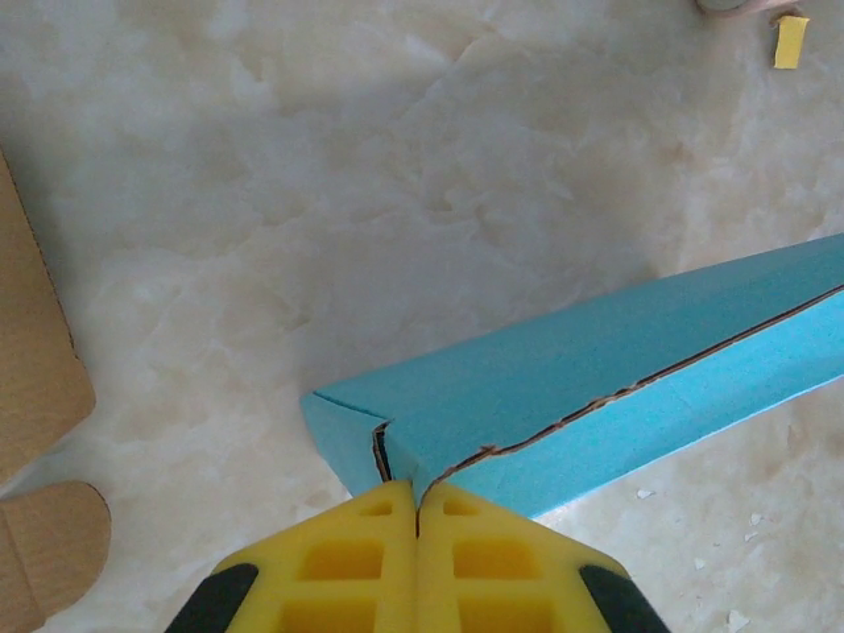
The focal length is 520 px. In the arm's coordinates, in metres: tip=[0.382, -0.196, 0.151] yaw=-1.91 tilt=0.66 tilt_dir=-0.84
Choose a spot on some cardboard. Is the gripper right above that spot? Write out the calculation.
Cardboard: pixel (45, 385)
Where the gripper would land: (310, 437)
Gap right in the image ≈ -0.094 m
Gap up in the image ≈ 0.021 m
Image right, in the arm's axes = (cos(yaw), sin(yaw)) = (cos(-1.91), sin(-1.91)) = (-0.333, -0.943)
Image up, in the arm's axes = (-sin(yaw), cos(yaw)) = (0.943, -0.333)
Move = gap right × image right + gap up × image up = -0.094 × (-0.333, -0.943) + 0.021 × (0.943, -0.333) = (0.051, 0.082) m
New position = tip + move = (0.382, -0.196) + (0.051, 0.082) = (0.433, -0.114) m
Length of the move = √(0.051² + 0.082²) = 0.097 m
Lined up (within 0.02 m)? 0.097 ≥ 0.02, so no
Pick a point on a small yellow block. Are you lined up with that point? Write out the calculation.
Small yellow block: pixel (793, 27)
Where the gripper would land: (310, 437)
Gap right in the image ≈ 0.289 m
Gap up in the image ≈ 0.243 m
Image right, in the arm's axes = (cos(yaw), sin(yaw)) = (cos(-1.91), sin(-1.91)) = (-0.333, -0.943)
Image up, in the arm's axes = (-sin(yaw), cos(yaw)) = (0.943, -0.333)
Move = gap right × image right + gap up × image up = 0.289 × (-0.333, -0.943) + 0.243 × (0.943, -0.333) = (0.133, -0.353) m
New position = tip + move = (0.382, -0.196) + (0.133, -0.353) = (0.515, -0.549) m
Length of the move = √(0.133² + (-0.353)²) = 0.377 m
Lined up (within 0.02 m)? 0.377 ≥ 0.02, so no
